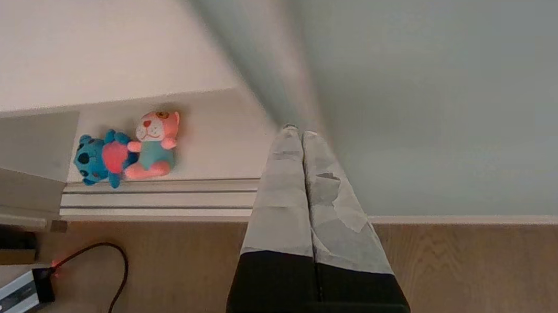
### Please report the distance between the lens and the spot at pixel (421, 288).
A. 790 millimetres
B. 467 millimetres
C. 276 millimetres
A. 790 millimetres

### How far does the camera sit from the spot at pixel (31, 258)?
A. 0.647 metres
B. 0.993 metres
B. 0.993 metres

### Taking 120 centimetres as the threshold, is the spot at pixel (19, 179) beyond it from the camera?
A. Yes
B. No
B. No

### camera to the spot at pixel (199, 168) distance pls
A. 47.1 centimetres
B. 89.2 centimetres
B. 89.2 centimetres

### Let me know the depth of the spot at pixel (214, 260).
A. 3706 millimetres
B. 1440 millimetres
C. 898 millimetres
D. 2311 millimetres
C. 898 millimetres

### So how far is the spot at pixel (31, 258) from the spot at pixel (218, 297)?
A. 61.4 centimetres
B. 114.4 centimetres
A. 61.4 centimetres

